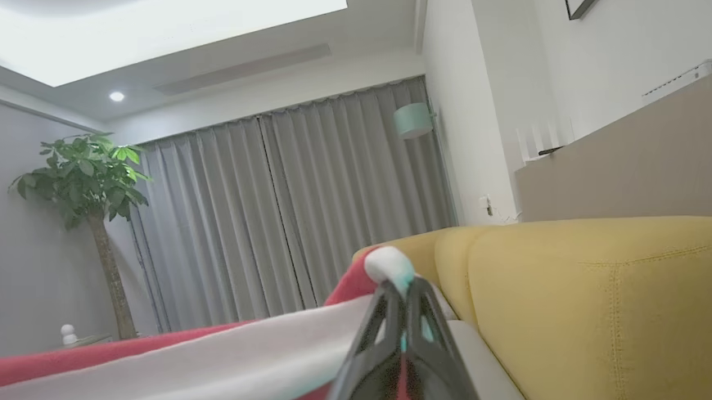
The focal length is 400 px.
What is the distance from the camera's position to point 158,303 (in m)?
3.869

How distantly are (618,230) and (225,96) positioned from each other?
3.828 m

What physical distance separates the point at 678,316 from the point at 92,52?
3661 millimetres

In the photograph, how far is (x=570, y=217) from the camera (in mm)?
1249

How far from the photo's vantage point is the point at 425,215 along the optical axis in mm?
3703

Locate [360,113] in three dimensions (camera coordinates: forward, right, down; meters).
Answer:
(3.867, 0.052, -0.785)

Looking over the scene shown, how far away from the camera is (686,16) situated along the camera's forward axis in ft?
3.185

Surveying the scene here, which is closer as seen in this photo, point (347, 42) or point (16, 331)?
point (16, 331)

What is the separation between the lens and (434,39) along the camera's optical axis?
9.873 feet

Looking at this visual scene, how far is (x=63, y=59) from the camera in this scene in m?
3.095

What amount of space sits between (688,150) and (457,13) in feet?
5.661

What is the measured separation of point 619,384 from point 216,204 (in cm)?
381.6

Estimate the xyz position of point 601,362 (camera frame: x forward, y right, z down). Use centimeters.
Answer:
(48.1, 32.8, 21.5)

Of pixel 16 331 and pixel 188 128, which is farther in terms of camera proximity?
pixel 188 128

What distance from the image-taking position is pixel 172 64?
3.505m

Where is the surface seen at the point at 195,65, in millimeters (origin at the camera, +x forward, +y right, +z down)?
(3562, -1281, -1070)

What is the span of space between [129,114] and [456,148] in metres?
3.011

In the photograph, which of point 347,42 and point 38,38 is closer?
point 38,38

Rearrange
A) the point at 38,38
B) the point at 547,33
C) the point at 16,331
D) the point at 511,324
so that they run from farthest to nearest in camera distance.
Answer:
the point at 38,38 → the point at 16,331 → the point at 547,33 → the point at 511,324

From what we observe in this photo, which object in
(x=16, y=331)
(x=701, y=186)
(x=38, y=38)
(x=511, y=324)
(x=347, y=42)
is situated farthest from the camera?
(x=347, y=42)

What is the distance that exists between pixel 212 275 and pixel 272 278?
0.566 meters

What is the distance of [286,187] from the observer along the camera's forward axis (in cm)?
386.0

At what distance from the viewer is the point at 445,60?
272.3 centimetres
